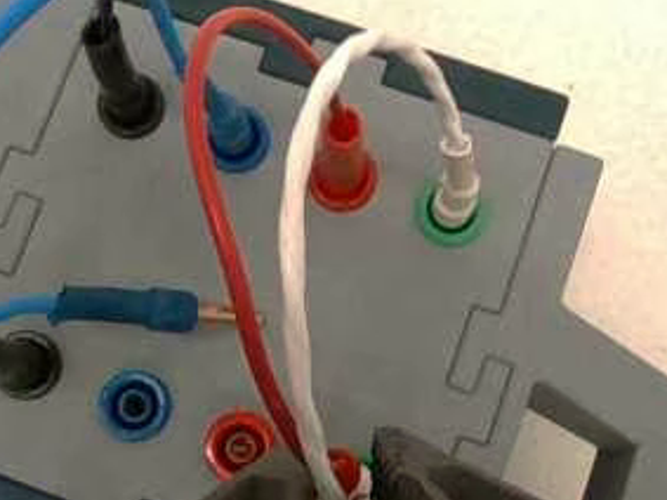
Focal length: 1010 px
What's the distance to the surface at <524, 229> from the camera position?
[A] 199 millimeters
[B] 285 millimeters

[A]

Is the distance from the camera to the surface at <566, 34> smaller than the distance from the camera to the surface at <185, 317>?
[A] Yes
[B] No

[B]

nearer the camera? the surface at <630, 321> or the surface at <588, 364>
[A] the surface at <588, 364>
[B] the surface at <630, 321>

[A]

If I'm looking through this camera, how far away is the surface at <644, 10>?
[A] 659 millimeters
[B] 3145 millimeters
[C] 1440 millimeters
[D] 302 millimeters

[D]

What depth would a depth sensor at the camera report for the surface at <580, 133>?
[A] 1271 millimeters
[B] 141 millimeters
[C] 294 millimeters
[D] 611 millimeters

[C]

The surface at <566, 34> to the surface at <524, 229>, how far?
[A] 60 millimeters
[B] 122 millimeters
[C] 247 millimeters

[B]

